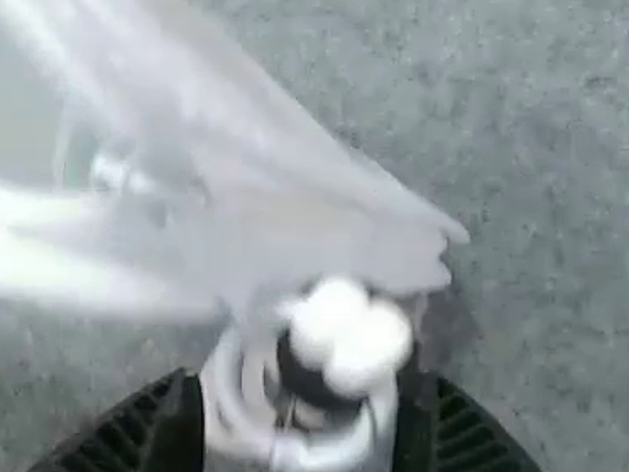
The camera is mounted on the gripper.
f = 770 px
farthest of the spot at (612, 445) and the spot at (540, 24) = The spot at (540, 24)
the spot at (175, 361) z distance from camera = 25.7 cm
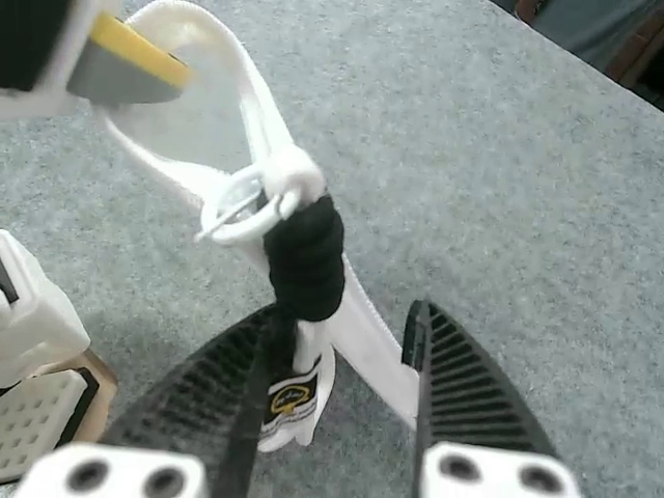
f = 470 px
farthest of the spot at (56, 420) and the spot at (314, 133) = The spot at (314, 133)
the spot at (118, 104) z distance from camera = 15.2 cm
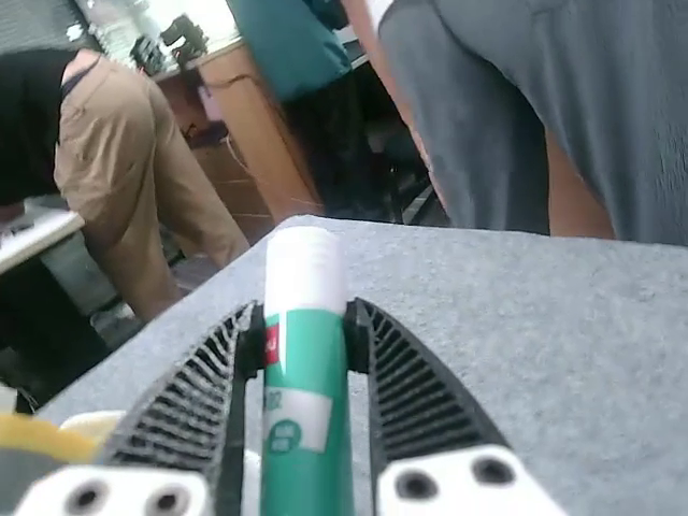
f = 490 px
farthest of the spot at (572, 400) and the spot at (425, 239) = The spot at (425, 239)
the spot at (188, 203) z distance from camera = 148.2 cm
